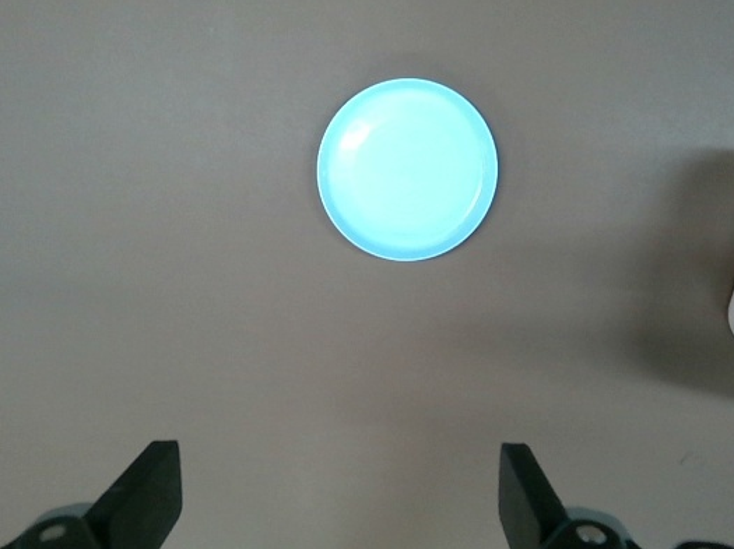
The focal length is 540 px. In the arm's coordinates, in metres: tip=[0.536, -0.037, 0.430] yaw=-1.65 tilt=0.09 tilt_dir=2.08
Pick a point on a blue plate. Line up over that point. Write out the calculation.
Blue plate: at (407, 151)
Spot straight below the gripper: (393, 270)
Gap right in the picture ~ 0.016 m
Gap up in the picture ~ 0.127 m
Picture right, in the arm's axes = (cos(yaw), sin(yaw)) = (cos(-1.65), sin(-1.65)) = (-0.079, -0.997)
Picture up, in the arm's axes = (-sin(yaw), cos(yaw)) = (0.997, -0.079)
Move = gap right * picture right + gap up * picture up = 0.016 * (-0.079, -0.997) + 0.127 * (0.997, -0.079) = (0.125, -0.026) m
Goal = tip + move = (0.536, -0.037) + (0.125, -0.026) = (0.661, -0.063) m
Distance to move = sqrt(0.125**2 + (-0.026)**2) = 0.128 m
Lined up to begin with (within 0.02 m)? 0.128 >= 0.02, so no
